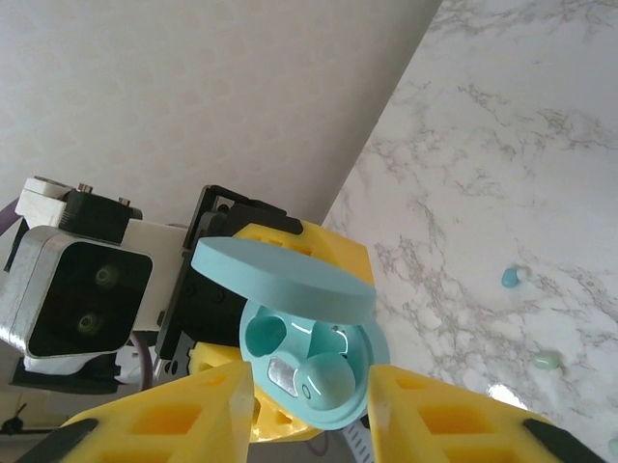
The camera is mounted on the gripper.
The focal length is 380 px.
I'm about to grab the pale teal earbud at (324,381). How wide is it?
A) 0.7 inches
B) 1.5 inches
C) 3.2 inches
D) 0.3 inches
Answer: A
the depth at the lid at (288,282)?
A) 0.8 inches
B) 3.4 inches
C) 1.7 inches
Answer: B
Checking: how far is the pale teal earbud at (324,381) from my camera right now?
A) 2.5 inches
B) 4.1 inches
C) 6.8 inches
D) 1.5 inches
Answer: B
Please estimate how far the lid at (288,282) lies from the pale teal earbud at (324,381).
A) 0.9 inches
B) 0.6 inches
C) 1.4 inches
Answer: C
